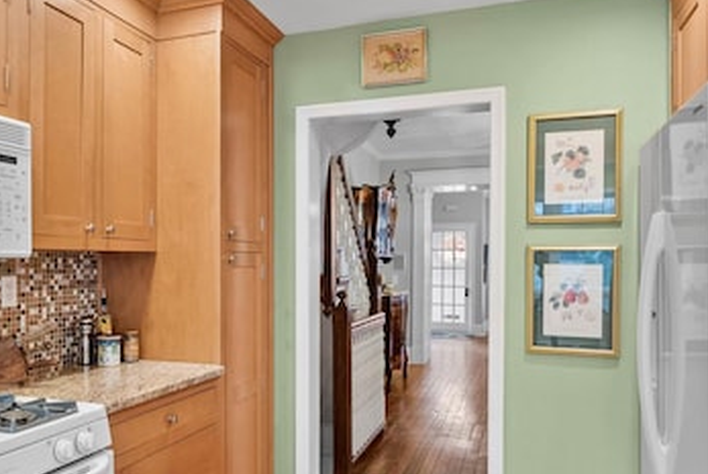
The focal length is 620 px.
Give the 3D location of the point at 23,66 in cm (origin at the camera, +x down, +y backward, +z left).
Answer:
(-55, -194, 108)

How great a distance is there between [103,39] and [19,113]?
56 centimetres

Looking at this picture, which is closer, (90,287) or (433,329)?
(90,287)

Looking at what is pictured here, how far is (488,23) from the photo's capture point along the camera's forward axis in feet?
9.58

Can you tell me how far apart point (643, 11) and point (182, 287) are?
2.23 m

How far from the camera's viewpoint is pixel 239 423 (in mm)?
2777

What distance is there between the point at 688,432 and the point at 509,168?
4.40ft

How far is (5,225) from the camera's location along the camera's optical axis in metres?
1.75

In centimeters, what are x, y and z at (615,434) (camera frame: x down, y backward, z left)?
(83, -271, -108)

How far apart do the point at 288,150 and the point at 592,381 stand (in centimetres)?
175

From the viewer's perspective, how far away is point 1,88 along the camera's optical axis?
185 centimetres

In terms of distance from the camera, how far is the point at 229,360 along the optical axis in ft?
8.84

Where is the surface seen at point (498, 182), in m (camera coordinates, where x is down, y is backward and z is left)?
(-0.23, -2.87, -0.63)

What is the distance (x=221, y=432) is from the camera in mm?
2565

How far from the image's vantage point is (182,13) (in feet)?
8.76

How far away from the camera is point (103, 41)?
2331mm

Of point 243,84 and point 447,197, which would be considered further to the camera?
point 447,197

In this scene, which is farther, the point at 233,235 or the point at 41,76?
the point at 233,235

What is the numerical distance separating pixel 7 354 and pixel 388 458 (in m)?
2.81

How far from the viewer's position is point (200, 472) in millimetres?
2385

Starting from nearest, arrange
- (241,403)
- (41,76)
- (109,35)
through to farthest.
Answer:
(41,76) < (109,35) < (241,403)

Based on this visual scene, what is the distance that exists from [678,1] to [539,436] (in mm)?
1839

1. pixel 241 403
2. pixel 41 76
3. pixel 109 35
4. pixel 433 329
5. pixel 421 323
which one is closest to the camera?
pixel 41 76
